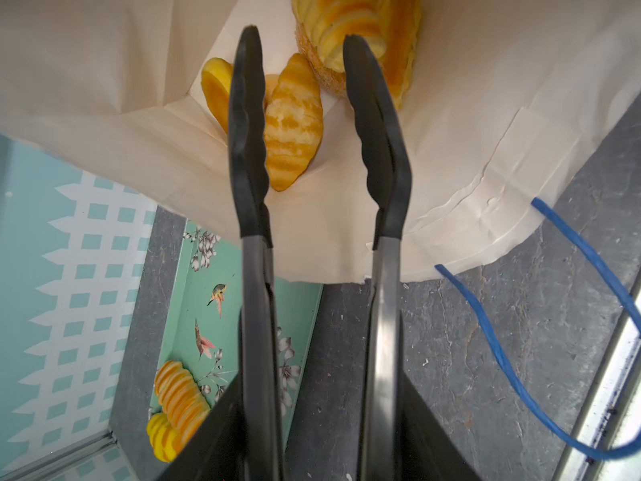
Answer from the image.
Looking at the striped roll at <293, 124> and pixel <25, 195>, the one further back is pixel <25, 195>.
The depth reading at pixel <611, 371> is 22 centimeters.
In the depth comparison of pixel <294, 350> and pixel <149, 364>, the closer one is pixel <294, 350>.
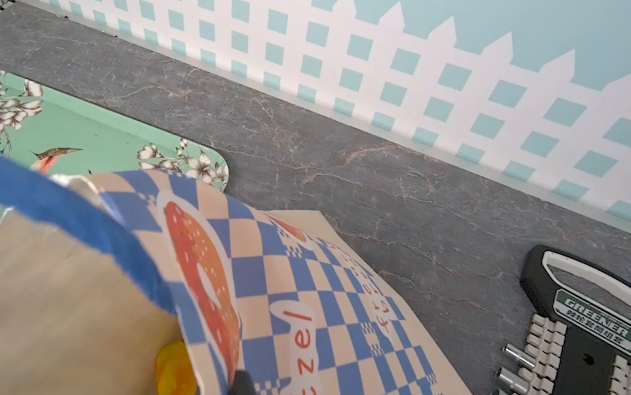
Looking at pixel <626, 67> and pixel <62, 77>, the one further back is pixel <62, 77>.
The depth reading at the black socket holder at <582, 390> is 43 centimeters.
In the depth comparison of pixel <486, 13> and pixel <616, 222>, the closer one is pixel <486, 13>.
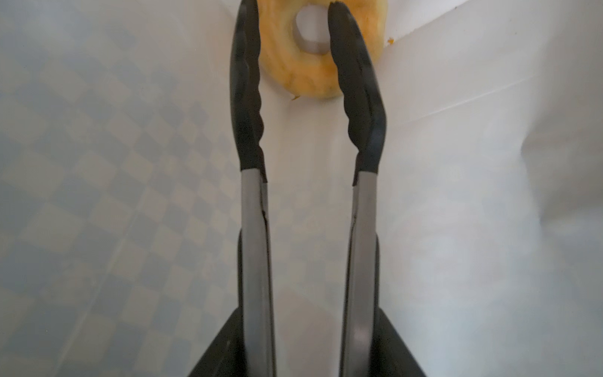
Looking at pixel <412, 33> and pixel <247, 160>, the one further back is pixel <412, 33>.
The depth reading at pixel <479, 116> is 18 centimeters.
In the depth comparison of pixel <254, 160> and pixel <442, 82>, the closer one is pixel <254, 160>.
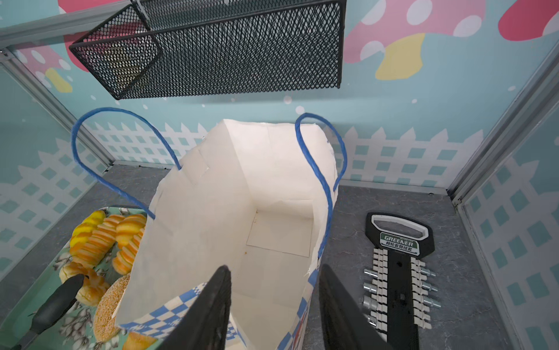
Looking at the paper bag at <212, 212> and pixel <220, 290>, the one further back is the paper bag at <212, 212>.
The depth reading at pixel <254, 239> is 48 centimeters.
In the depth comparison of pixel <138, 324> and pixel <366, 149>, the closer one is pixel <138, 324>.
